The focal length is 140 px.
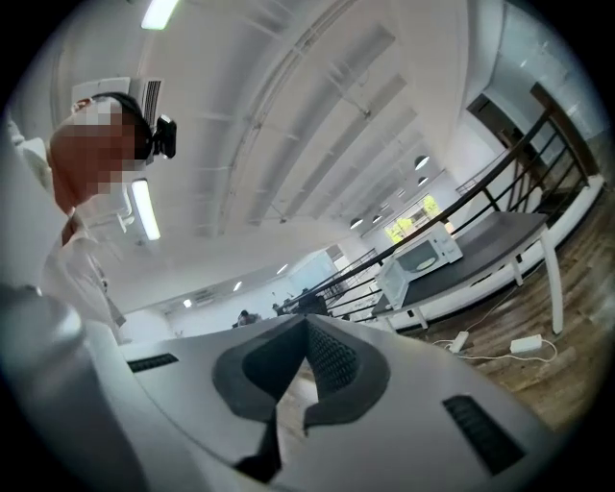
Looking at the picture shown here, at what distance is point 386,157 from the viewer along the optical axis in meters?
4.669

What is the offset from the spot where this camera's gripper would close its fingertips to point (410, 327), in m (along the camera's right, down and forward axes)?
(1.310, 0.965, 1.339)

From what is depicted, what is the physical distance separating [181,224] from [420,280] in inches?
172.65

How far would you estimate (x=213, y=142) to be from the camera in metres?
1.871

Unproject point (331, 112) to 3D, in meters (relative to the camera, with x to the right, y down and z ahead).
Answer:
(0.503, -2.689, 2.325)

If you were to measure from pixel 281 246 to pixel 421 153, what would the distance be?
24.251 feet

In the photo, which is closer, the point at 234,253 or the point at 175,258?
the point at 175,258

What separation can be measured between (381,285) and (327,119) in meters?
3.340

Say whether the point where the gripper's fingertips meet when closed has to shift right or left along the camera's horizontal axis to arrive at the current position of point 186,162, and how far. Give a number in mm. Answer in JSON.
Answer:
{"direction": "left", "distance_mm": 2027}

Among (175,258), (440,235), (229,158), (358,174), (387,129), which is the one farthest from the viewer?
(358,174)

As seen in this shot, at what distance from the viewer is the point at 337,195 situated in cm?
572.9

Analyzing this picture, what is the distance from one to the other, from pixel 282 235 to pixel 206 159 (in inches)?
138.62

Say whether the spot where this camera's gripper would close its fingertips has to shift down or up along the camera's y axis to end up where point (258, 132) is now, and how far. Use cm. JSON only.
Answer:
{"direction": "up", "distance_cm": 190.0}

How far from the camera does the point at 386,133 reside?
365.0cm

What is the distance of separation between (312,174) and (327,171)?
51.0cm

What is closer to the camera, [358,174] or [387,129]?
[387,129]

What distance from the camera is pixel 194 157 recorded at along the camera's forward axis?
1877 millimetres

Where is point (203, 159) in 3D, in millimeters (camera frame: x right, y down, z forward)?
(-1798, -1498, 2017)

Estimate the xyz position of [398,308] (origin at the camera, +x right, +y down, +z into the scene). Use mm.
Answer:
(538, 371, 730)

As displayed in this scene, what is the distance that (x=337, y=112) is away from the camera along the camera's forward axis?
2.526m

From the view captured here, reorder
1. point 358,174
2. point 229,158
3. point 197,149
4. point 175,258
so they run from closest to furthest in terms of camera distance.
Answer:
1. point 197,149
2. point 229,158
3. point 175,258
4. point 358,174

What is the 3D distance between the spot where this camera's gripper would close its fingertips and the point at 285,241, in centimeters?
518.1

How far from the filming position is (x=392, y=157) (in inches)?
186.86

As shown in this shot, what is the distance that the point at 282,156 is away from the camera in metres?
3.041

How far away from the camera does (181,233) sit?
307.4cm

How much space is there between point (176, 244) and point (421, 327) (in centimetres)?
523.6

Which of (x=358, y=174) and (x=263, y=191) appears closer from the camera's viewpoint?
(x=263, y=191)
